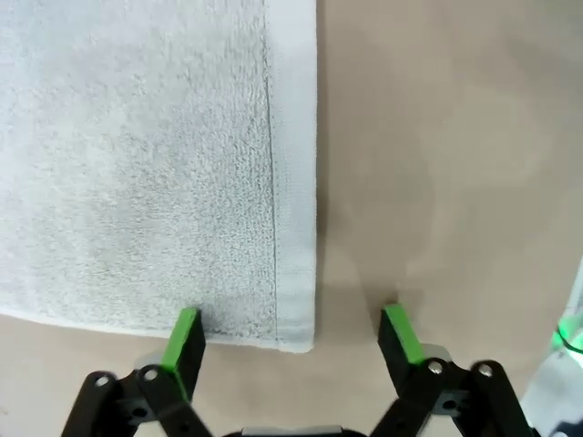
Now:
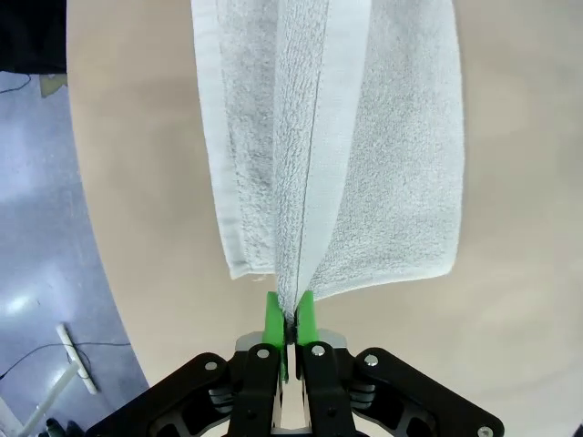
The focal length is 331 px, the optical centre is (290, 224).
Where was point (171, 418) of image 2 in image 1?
on the gripper
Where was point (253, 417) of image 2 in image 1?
on the gripper
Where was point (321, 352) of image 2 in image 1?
on the gripper
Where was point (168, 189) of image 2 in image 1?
out of view
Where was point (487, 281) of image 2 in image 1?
[89, 364]
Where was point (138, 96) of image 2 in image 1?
out of view
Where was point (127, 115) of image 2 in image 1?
out of view
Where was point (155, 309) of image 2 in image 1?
out of view
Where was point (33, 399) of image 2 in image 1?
out of view
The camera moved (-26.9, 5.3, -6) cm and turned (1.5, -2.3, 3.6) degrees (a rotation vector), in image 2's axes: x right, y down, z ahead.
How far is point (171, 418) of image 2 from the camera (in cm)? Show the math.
Same point in image 1: it moves with the camera, so can't triangulate
Depth by eye ≈ 8.0 cm
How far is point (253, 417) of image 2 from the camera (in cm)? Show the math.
Same point in image 1: it moves with the camera, so can't triangulate
Depth by eye ≈ 7.8 cm
